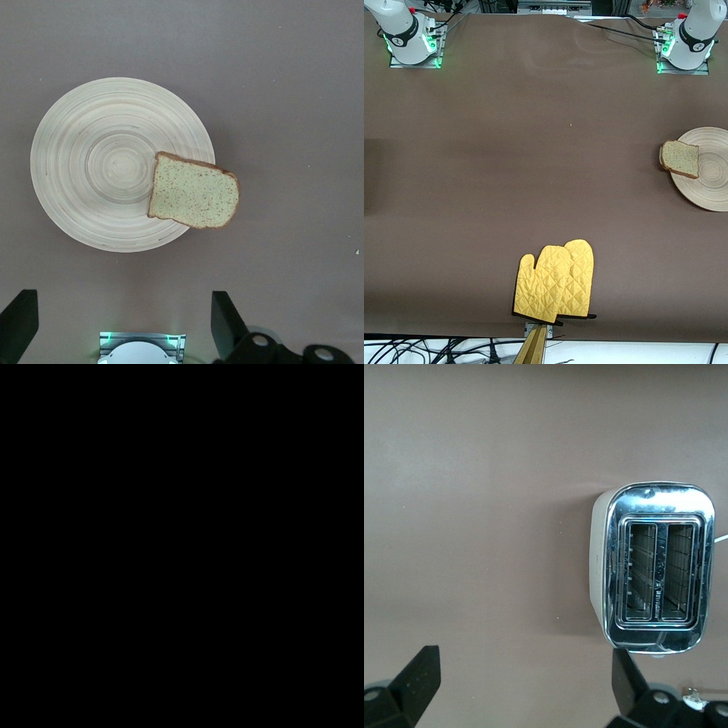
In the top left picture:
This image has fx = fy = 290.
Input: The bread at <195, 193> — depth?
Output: 0.479 m
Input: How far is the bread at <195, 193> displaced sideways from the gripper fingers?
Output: 0.093 m right
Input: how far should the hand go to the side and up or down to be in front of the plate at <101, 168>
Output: 0.065 m left, 0.062 m up
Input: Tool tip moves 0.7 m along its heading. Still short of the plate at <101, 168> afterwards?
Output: no
